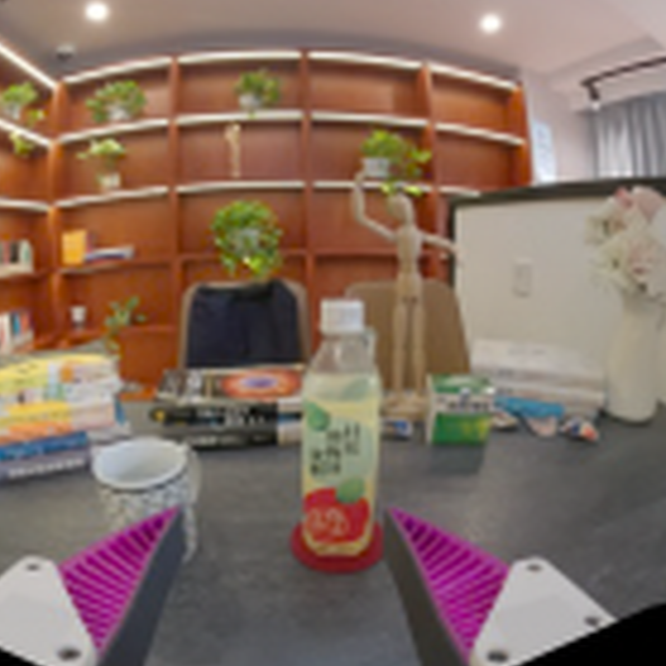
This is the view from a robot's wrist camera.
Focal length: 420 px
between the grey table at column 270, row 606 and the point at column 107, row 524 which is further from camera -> the point at column 107, row 524
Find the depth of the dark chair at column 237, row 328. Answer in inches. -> 45.3 in
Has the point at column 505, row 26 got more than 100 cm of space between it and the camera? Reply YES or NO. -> YES
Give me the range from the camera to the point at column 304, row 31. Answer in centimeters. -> 215.6 cm
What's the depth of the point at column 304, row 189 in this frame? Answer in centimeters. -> 237.3 cm
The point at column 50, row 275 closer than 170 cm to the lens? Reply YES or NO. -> NO
